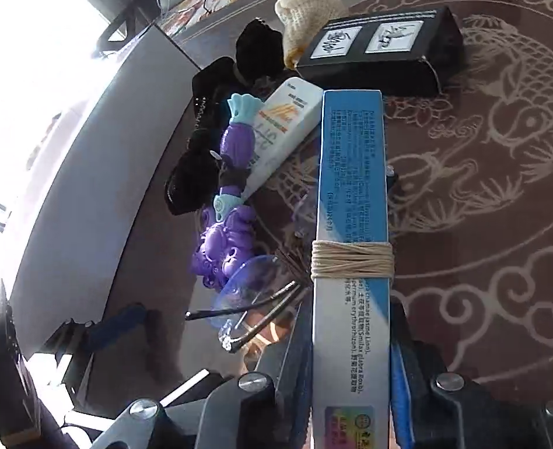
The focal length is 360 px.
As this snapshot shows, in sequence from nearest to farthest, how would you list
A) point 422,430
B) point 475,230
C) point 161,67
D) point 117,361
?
1. point 422,430
2. point 475,230
3. point 117,361
4. point 161,67

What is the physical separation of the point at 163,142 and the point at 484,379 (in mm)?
379

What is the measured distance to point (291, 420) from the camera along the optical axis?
0.243ft

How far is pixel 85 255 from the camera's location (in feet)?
1.032

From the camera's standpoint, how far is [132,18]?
1444mm

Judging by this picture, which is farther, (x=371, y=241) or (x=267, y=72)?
(x=267, y=72)

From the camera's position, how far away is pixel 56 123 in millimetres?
548

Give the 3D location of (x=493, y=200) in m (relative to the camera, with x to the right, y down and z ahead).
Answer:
(0.101, -0.011, 0.146)

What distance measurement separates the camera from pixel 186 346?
23.1 centimetres

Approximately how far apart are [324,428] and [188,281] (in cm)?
18.6

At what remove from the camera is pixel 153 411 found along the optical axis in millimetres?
74

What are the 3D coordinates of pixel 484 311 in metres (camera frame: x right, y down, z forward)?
(0.085, 0.037, 0.128)

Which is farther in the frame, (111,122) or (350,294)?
(111,122)

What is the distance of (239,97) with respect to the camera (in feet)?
0.753

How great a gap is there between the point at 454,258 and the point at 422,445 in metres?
0.105

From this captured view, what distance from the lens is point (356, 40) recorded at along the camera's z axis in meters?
0.211

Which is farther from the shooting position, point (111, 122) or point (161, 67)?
point (161, 67)

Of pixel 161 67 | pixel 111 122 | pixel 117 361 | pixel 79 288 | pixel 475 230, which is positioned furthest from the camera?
pixel 161 67

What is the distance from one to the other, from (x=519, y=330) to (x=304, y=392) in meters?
0.094

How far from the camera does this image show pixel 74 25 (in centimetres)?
147.6

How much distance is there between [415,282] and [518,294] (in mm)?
48

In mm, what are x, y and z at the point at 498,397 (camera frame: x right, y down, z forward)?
(83, 70, 109)

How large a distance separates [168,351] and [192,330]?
3.0 centimetres
